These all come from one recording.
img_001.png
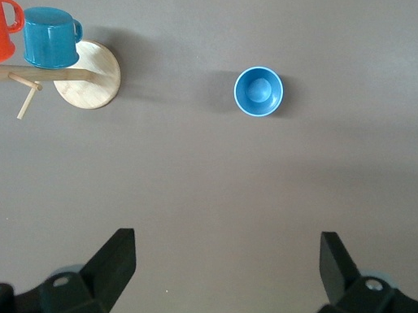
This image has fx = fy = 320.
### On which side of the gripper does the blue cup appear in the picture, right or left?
Left

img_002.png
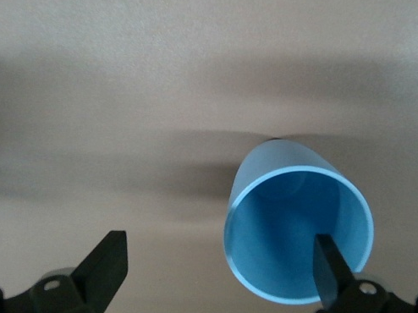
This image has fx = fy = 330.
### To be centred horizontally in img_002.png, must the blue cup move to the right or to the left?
Left

